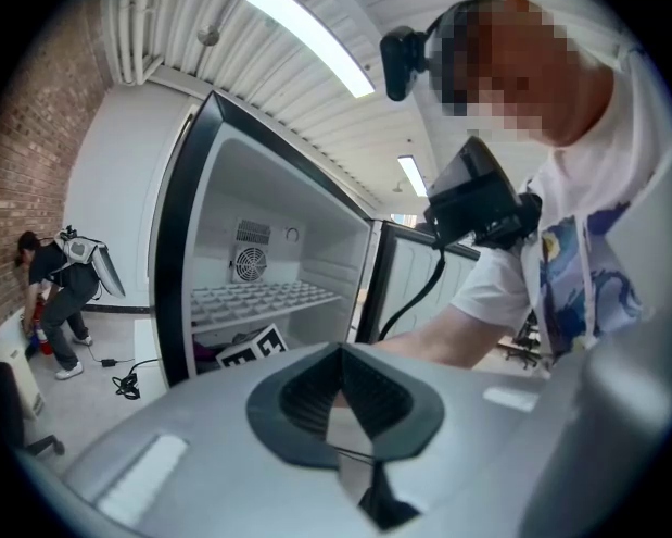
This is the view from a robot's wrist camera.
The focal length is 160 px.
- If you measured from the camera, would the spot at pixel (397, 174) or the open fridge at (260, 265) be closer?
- It's the open fridge at (260, 265).
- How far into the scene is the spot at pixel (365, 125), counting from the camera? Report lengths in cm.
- 163.5 cm.
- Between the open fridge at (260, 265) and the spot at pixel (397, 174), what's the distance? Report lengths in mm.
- roughly 3154 mm
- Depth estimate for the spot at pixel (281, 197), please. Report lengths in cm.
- Roughly 24.2 cm.
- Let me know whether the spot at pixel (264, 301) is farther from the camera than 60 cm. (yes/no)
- no
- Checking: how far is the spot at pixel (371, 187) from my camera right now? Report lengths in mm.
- It's 3474 mm away.
